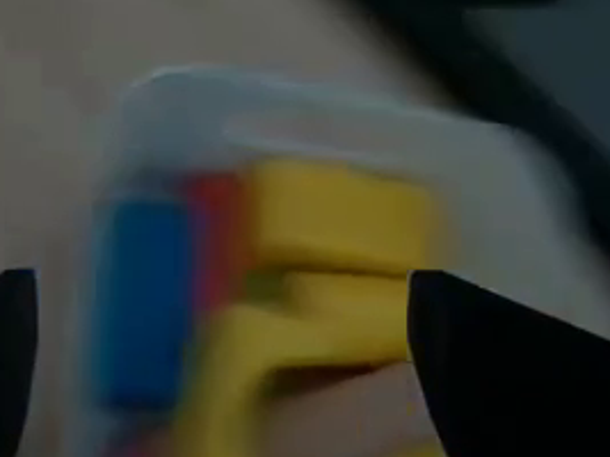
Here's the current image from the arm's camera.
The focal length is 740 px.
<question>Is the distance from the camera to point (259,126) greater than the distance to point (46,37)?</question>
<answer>Nope</answer>
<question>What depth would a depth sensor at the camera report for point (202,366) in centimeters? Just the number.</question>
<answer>20.6</answer>
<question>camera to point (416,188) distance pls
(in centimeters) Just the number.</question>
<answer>26.1</answer>
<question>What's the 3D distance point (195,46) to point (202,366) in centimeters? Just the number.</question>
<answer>14.9</answer>
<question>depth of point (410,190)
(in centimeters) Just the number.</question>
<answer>26.2</answer>
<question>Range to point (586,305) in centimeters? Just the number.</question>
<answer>36.3</answer>
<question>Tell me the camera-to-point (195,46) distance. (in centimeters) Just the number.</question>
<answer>30.2</answer>
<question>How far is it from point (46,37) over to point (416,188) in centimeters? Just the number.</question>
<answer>14.7</answer>
